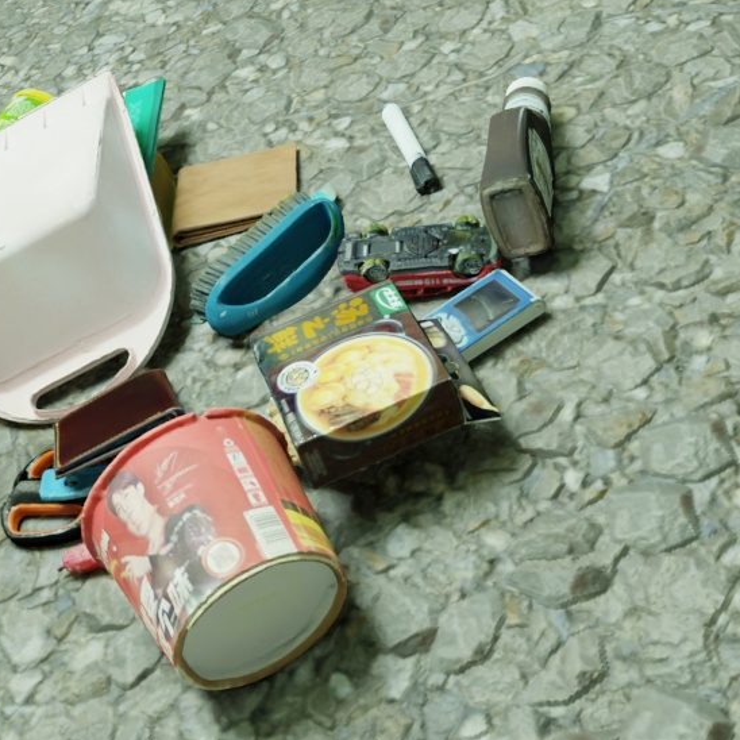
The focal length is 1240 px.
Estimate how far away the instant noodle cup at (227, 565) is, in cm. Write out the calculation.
Edge pixels: (133, 441), (311, 647)
True span parallel to the image plane ≈ 15.8 cm
Apparent span = √((311 - 133)² + (647 - 441)²) = 272 px
Distance = focal length · true span / apparent span = 1240 · 15.8 / 272 = 72.0 cm
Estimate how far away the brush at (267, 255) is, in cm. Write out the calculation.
Edge pixels: (205, 323), (338, 203)
True span parallel to the image plane ≈ 13.8 cm
Apparent span = √((338 - 205)² + (323 - 203)²) = 179 px
Distance = focal length · true span / apparent span = 1240 · 13.8 / 179 = 95.6 cm
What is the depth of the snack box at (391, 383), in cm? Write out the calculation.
Edge pixels: (279, 421), (459, 352)
True span parallel to the image plane ≈ 12.2 cm
Apparent span = √((459 - 279)² + (421 - 352)²) = 193 px
Distance = focal length · true span / apparent span = 1240 · 12.2 / 193 = 78.4 cm
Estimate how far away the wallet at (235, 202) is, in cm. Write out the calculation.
Edge pixels: (172, 210), (299, 182)
True span parallel to the image plane ≈ 11.5 cm
Apparent span = √((299 - 172)² + (210 - 182)²) = 130 px
Distance = focal length · true span / apparent span = 1240 · 11.5 / 130 = 109.7 cm
